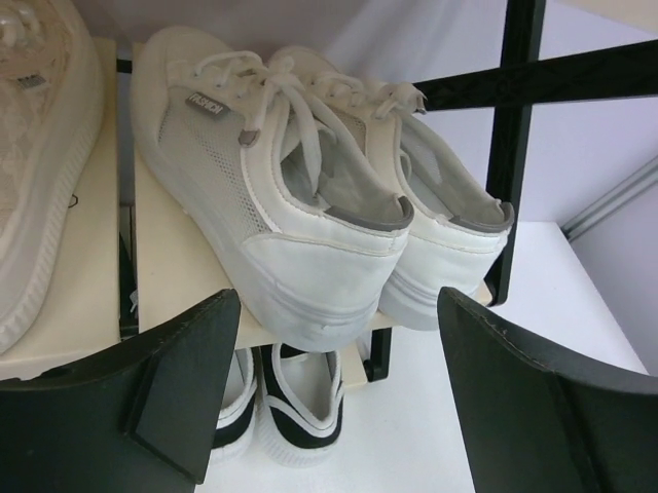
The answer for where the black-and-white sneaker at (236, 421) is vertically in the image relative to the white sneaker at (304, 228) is down.
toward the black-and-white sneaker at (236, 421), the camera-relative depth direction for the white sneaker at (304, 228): farther
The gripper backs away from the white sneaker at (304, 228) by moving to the right.
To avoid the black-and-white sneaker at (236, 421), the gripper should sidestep right.
